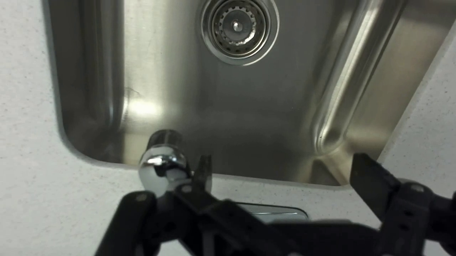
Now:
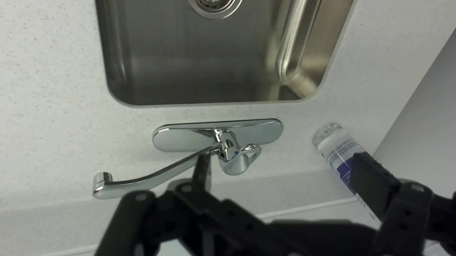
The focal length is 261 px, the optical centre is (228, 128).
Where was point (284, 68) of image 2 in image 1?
[321, 137]
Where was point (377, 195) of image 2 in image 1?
on the gripper
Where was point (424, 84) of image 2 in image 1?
out of view
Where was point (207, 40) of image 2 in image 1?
[225, 90]
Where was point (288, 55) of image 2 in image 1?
[328, 121]
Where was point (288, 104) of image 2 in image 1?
[319, 191]
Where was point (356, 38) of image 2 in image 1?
[435, 111]
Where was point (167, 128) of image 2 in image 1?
hidden
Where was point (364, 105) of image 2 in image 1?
hidden
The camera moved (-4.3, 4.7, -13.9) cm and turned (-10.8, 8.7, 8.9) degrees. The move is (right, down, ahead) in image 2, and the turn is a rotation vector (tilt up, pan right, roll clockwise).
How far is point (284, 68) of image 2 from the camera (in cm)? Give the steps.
Match in image 1: (321, 137)
Lens distortion: small
Corrected for the turn = (321, 137) rotated by (10.8, -8.7, -8.9) degrees = (276, 77)
Shift in y = 77 - 68 = 9 px, too small to triangulate
Depth by eye ~ 61.2 cm
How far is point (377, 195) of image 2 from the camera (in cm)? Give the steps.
Match in image 1: it moves with the camera, so can't triangulate
Depth by eye ~ 13.1 cm
